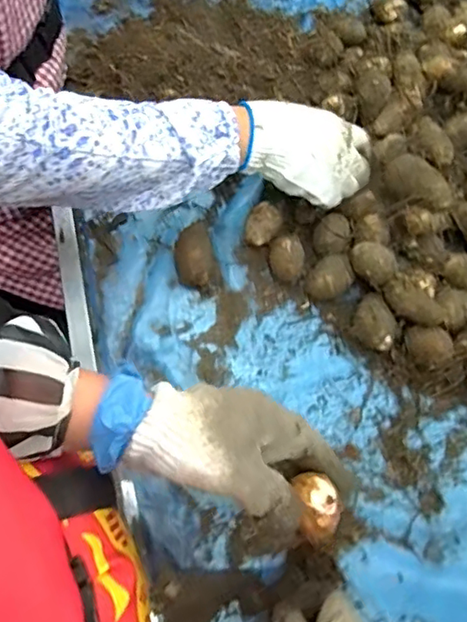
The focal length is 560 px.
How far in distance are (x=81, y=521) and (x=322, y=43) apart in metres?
0.540

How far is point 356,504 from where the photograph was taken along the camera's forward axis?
510mm

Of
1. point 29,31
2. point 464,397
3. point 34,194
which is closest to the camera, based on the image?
point 34,194

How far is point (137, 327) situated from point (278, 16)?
431 mm

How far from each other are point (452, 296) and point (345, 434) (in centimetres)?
16.2

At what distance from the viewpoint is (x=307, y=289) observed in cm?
54.4

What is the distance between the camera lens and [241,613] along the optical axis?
490 mm

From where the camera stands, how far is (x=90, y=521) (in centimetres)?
38.2

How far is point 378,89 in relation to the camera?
0.565 meters

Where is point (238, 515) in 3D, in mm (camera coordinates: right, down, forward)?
(3, 166, 511)

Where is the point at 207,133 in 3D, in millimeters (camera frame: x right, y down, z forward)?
(-22, -151, 438)

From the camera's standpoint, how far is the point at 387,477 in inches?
20.60

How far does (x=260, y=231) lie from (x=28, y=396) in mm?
283

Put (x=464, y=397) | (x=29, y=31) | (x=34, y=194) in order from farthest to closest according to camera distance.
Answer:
(x=464, y=397), (x=29, y=31), (x=34, y=194)

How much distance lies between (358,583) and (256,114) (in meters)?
0.398

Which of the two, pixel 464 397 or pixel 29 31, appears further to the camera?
pixel 464 397

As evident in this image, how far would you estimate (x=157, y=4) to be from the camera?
2.133 ft

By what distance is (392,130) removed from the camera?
1.821ft

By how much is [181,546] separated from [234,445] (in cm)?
17.3

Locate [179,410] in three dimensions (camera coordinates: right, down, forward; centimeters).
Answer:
(-3.4, 5.7, 36.5)

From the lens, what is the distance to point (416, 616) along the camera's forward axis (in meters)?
0.497

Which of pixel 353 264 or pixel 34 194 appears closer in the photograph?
pixel 34 194

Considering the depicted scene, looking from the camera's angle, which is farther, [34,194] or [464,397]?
[464,397]
